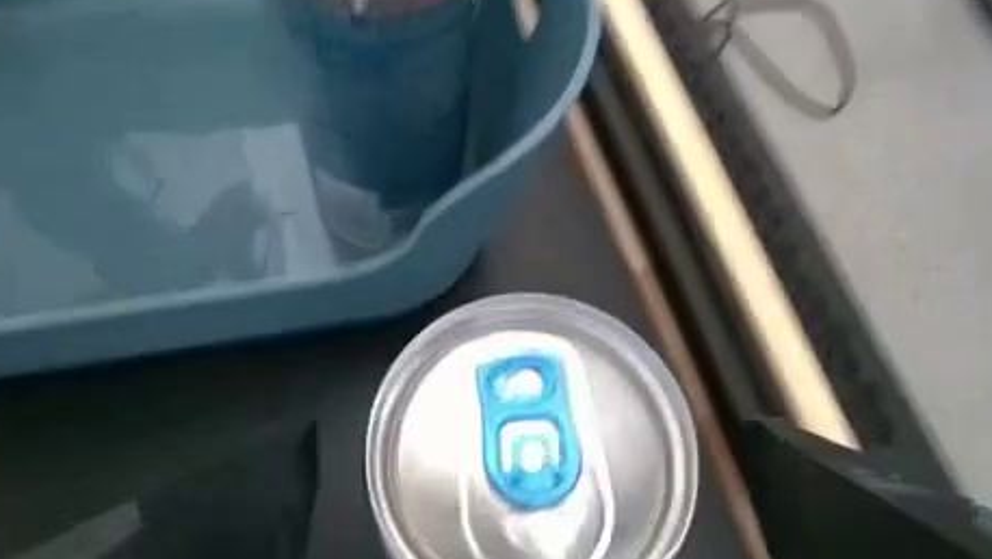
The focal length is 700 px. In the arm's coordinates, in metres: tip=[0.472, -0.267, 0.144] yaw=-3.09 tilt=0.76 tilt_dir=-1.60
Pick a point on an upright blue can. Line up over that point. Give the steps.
Upright blue can: pixel (533, 466)
Spot straight below the gripper: (528, 453)
Gap right in the picture ≈ 0.001 m
Gap up in the picture ≈ -0.002 m
Picture right, in the arm's axes = (cos(yaw), sin(yaw)) = (cos(-3.09), sin(-3.09)) = (-0.999, -0.052)
Picture up, in the arm's axes = (-sin(yaw), cos(yaw)) = (0.052, -0.999)
Move = gap right × picture right + gap up × picture up = 0.001 × (-0.999, -0.052) + (-0.002) × (0.052, -0.999) = (-0.001, 0.002) m
New position = tip + move = (0.472, -0.267) + (-0.001, 0.002) = (0.471, -0.265) m
Distance to move = √((-0.001)² + 0.002²) = 0.002 m
Lined up before moving (within 0.02 m)? 0.002 < 0.02, so yes
